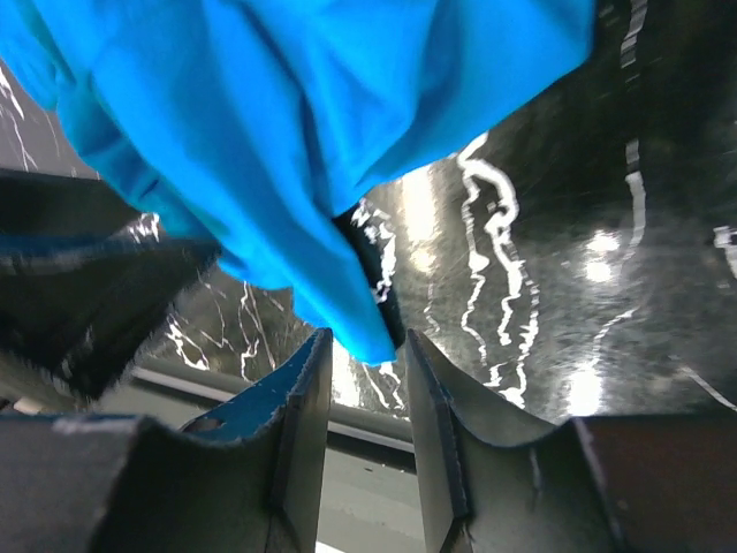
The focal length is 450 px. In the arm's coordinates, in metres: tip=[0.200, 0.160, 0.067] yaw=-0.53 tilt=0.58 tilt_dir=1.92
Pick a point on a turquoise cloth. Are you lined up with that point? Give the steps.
Turquoise cloth: pixel (242, 120)
Spot straight below the gripper: (429, 267)
Offset right in the image ≈ -0.062 m
Offset up in the image ≈ 0.062 m
Image right, in the arm's axes = (cos(yaw), sin(yaw)) = (cos(-0.53), sin(-0.53)) = (0.863, -0.506)
Image up, in the arm's axes = (-sin(yaw), cos(yaw)) = (0.506, 0.863)
Move = offset right × image right + offset up × image up = -0.062 × (0.863, -0.506) + 0.062 × (0.506, 0.863) = (-0.022, 0.085) m
Goal = tip + move = (0.200, 0.160) + (-0.022, 0.085) = (0.178, 0.245) m
Distance to move = √((-0.022)² + 0.085²) = 0.088 m
Lined up (within 0.02 m)? 0.088 ≥ 0.02, so no
